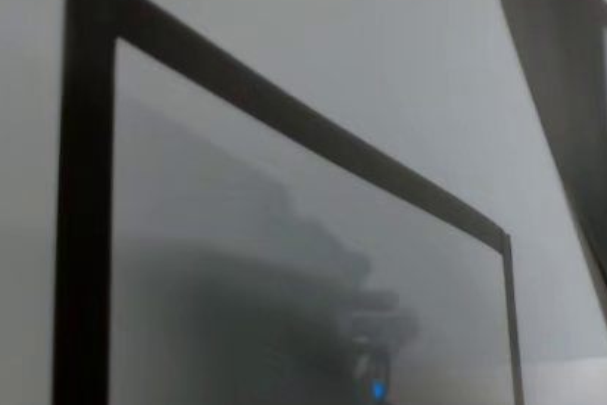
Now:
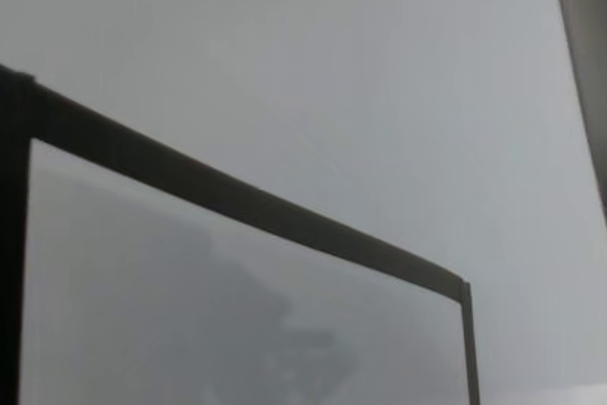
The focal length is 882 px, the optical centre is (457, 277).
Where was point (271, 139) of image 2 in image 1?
[337, 67]
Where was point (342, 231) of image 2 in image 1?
[400, 172]
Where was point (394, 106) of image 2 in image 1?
[445, 47]
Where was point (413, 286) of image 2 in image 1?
[462, 235]
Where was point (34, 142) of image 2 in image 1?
[119, 42]
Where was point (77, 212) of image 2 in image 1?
[160, 124]
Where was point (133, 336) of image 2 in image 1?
[212, 261]
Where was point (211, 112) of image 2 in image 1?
[282, 32]
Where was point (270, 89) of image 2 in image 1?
[335, 14]
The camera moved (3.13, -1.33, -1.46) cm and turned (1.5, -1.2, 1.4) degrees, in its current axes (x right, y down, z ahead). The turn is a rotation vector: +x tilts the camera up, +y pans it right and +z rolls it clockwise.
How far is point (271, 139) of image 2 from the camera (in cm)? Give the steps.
In image 1: (337, 67)
Lens distortion: small
Without the rotation = (337, 67) rotated by (-1.5, 1.2, -1.4) degrees = (352, 95)
Disparity in x = 352 - 271 = 81 px
Pixels from centre = 352 - 457 = -105 px
Depth = (focal length * move right - pixels from centre * move ahead) / disparity = (882 * 3.13 - (-105) * (-1.46)) / 81 = (2760.66 - 153.3) / 81 = 2607.36 / 81 = 32.2 cm
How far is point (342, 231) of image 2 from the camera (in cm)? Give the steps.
In image 1: (400, 172)
Lens distortion: small
Without the rotation = (400, 172) rotated by (-1.5, 1.2, -1.4) degrees = (416, 197)
Disparity in x = 416 - 342 = 74 px
Pixels from centre = 416 - 457 = -41 px
Depth = (focal length * move right - pixels from centre * move ahead) / disparity = (882 * 3.13 - (-41) * (-1.46)) / 74 = (2760.66 - 59.86) / 74 = 2700.8 / 74 = 36.5 cm
